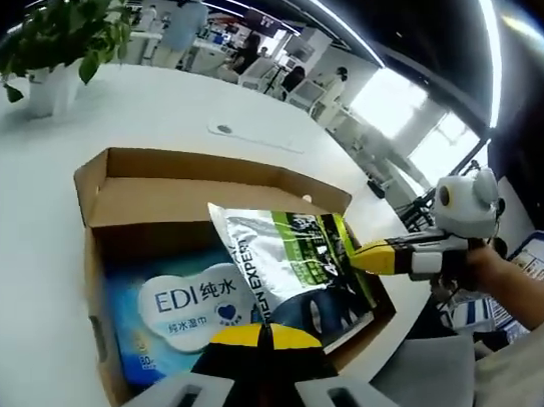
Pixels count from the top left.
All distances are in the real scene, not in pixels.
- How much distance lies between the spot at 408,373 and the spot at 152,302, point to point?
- ~40.7 cm
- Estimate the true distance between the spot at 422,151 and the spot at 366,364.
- ~455.4 cm
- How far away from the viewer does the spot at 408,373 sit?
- ~21.6 cm
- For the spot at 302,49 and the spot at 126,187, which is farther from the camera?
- the spot at 302,49
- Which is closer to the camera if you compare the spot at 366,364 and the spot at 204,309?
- the spot at 204,309
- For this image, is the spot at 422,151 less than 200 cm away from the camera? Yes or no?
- no
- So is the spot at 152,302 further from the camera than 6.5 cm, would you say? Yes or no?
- yes
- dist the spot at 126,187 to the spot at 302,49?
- ~385.8 cm
